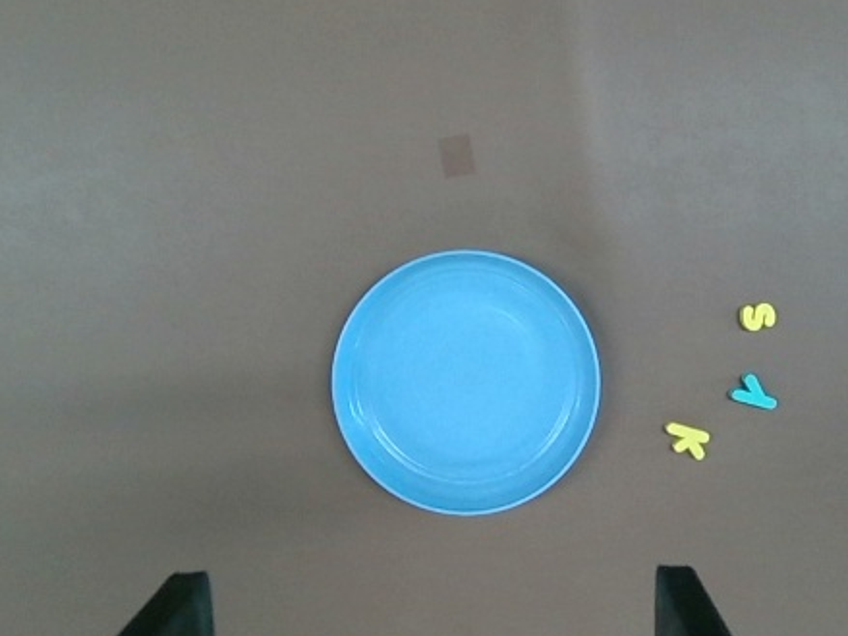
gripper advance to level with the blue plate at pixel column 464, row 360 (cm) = 40.3
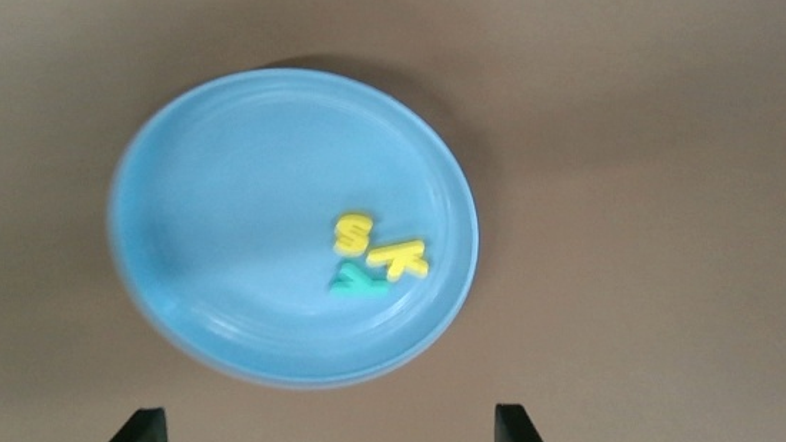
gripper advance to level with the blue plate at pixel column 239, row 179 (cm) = 14.4
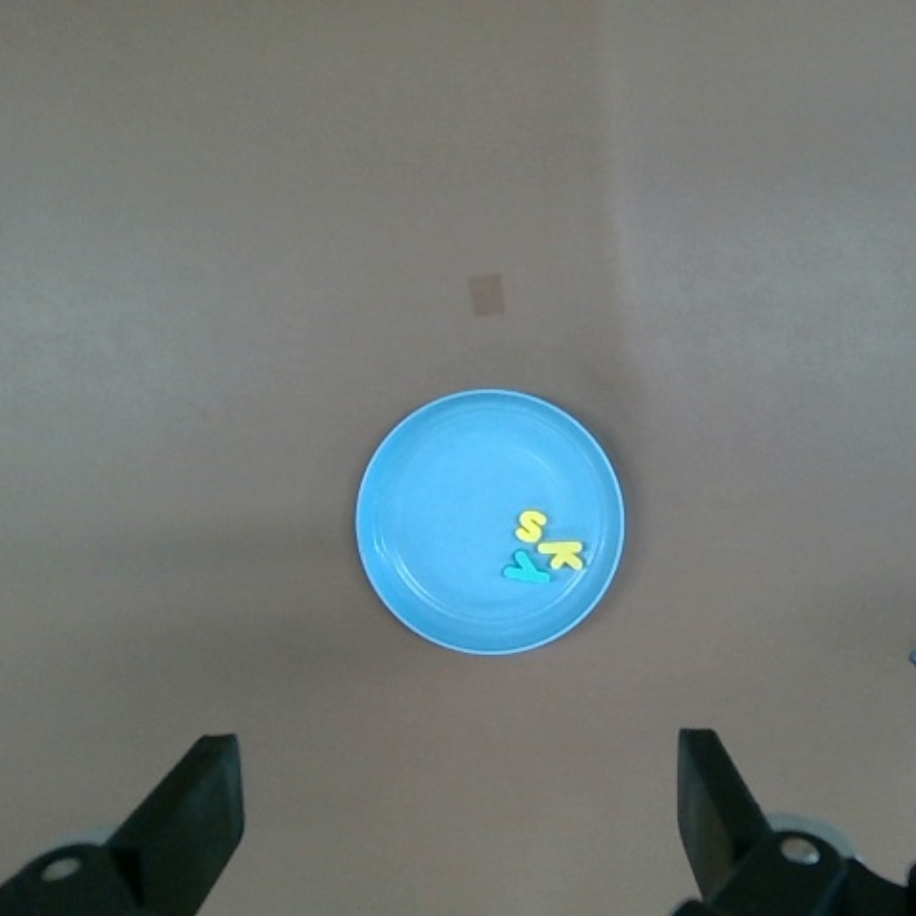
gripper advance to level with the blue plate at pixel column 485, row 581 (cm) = 39.6
